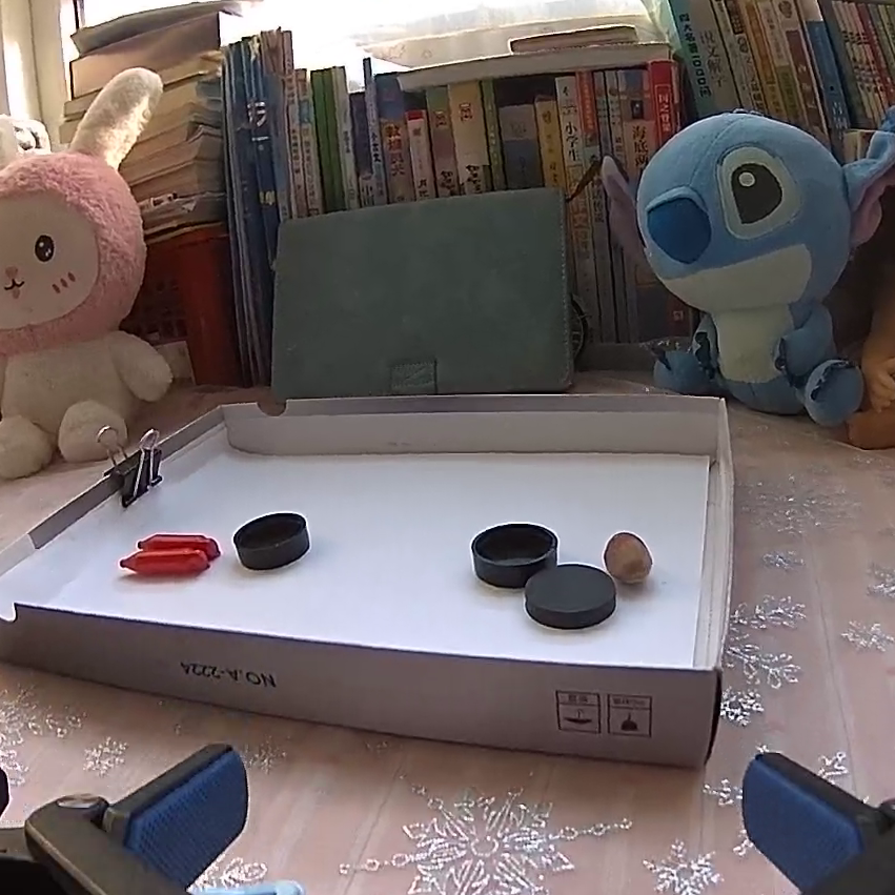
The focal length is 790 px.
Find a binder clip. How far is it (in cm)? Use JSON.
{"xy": [134, 471], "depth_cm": 38.6}
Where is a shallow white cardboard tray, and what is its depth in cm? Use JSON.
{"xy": [367, 585], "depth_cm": 32.2}
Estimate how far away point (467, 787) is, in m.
0.22
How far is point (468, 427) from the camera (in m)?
0.43
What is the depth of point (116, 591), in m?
0.33
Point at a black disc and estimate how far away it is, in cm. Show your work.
Pixel: (566, 594)
Edge pixels: (525, 596), (616, 596)
Apparent size = 616 - 525 = 91 px
Actual size ~ 3.3 cm
Distance = focal length * actual size / apparent size = 790 * 3.3 / 91 = 28.6 cm
